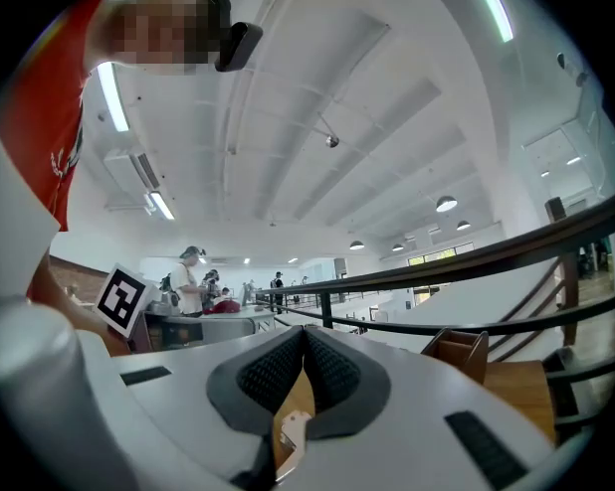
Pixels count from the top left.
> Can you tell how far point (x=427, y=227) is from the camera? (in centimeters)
Somewhere near 561.8 cm.
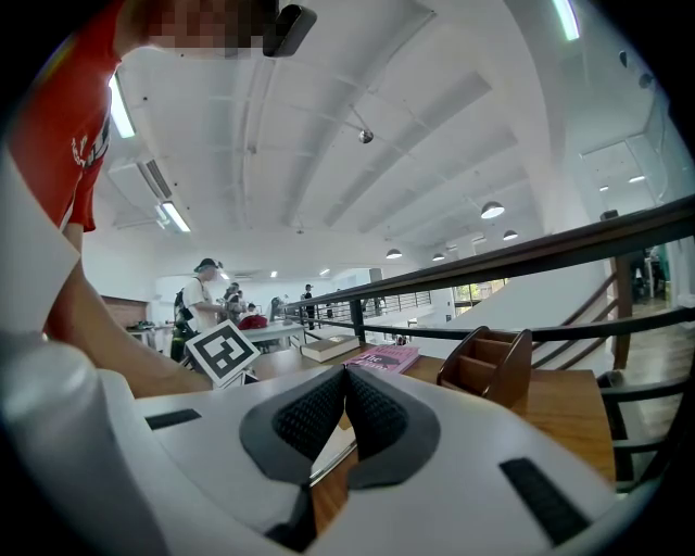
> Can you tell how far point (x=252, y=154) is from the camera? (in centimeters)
Somewhere near 212.2 cm.
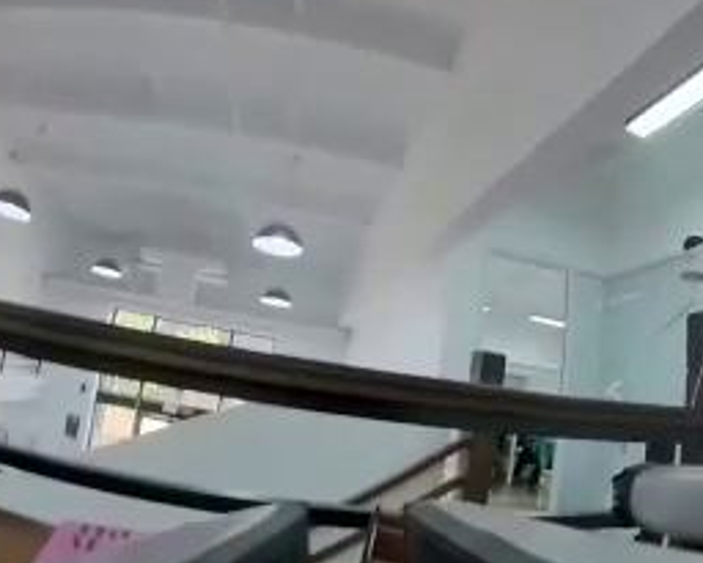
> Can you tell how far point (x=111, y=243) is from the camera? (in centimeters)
Somewhere near 667.4 cm.
